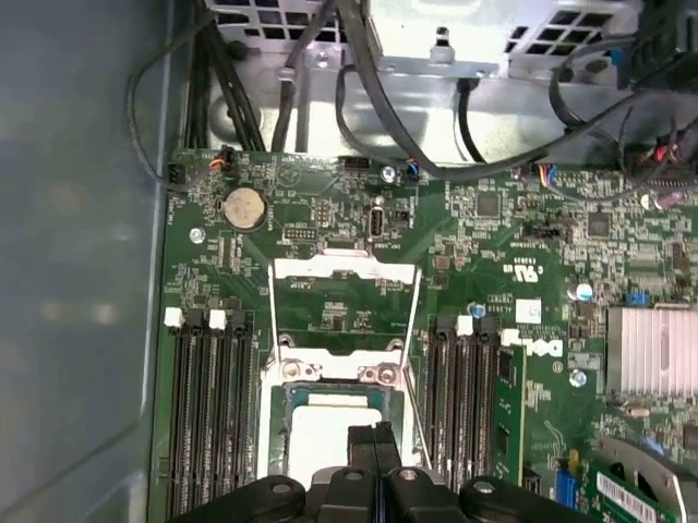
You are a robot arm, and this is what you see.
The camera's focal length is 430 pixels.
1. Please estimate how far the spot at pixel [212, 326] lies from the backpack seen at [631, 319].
Not in frame.
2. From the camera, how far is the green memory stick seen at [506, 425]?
~19.6 centimeters.
